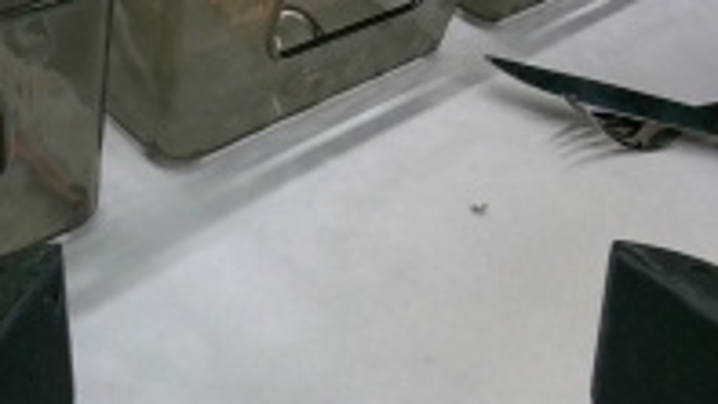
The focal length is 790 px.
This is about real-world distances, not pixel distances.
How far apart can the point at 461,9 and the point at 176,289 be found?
21.9 centimetres

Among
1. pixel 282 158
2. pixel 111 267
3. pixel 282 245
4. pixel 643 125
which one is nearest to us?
pixel 111 267

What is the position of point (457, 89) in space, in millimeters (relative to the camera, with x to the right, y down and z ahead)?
(38, -45, 326)

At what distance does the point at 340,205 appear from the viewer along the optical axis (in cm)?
25.6

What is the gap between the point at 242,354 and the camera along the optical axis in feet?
0.67

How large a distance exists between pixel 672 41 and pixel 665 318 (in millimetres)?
354

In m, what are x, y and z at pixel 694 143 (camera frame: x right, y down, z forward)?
(0.137, -0.024, 0.343)

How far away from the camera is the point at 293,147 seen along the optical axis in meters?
0.27

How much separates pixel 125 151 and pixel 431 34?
138 millimetres

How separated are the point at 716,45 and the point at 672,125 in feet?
0.36

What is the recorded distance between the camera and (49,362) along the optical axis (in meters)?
0.09

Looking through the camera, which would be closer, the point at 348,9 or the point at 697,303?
the point at 697,303

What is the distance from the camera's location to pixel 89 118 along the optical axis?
19.3 centimetres

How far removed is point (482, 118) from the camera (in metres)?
0.32

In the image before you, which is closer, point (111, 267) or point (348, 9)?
point (111, 267)

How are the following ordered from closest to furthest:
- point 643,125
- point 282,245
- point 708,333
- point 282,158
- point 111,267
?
point 708,333, point 111,267, point 282,245, point 282,158, point 643,125

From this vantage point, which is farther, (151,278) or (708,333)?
(151,278)

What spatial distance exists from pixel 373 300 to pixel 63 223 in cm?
9.0

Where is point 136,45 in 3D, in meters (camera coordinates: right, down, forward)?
(-0.065, -0.046, 0.228)

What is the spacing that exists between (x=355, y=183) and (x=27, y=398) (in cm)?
19.1

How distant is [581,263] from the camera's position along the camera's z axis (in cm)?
26.7

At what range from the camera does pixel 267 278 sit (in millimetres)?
225

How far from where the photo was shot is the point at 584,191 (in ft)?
0.98
